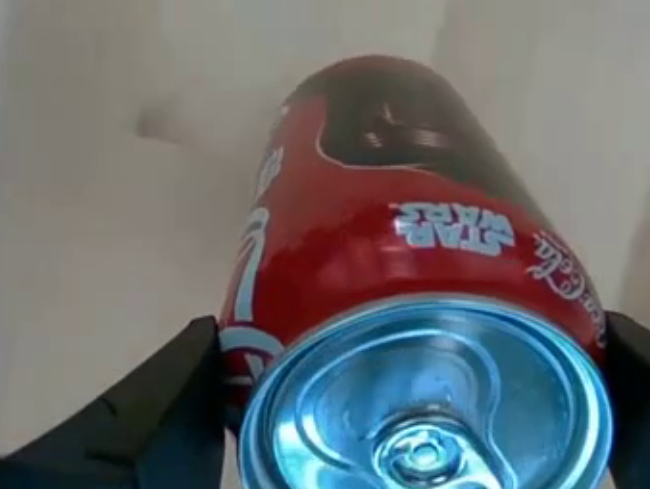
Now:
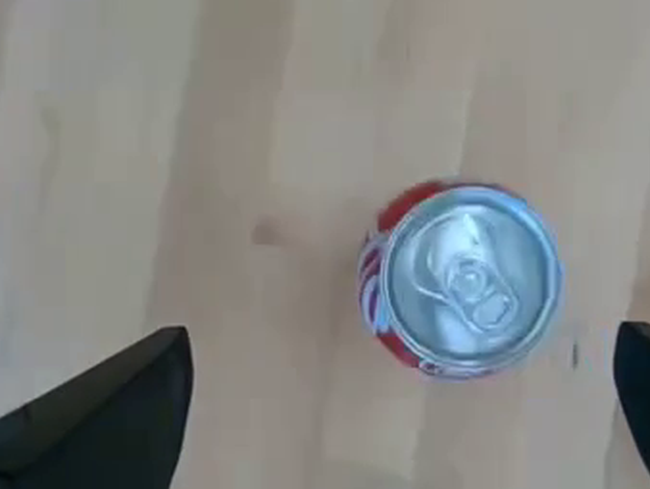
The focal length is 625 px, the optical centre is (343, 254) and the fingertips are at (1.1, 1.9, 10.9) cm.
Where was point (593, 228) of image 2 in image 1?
[598, 148]
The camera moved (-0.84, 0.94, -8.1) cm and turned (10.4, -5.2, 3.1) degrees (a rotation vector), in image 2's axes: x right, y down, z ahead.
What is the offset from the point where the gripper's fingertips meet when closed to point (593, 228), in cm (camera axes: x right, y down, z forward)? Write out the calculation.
Match in image 1: (598, 148)
Lens distortion: small
With the camera's turn undone = (598, 148) rotated by (-10.4, 5.2, -3.1) degrees = (659, 245)
Shift in x = 659 - 593 = 66 px
Pixels from centre = 659 - 343 = 316 px
Depth = (focal length · move right - pixels from centre · move ahead) / shift = (625 · (-0.84) - 316 · (-8.1)) / 66 = (-525 - (-2559.6)) / 66 = 2034.6 / 66 = 30.8 cm
Right of the camera = (x - centre x) · depth / focal length = (593 - 343) · 30.8 / 625 = 12.3 cm
Down from the camera = (y - centre y) · depth / focal length = (228 - 254) · 30.8 / 625 = -1.3 cm
From the fingertips = (right, down, depth) - fingertips = (12.3, -1.3, 30.8) - (1.1, 1.9, 10.9) = (11.2, -3.2, 19.9) cm
Would closing now pinch that exact spot? no
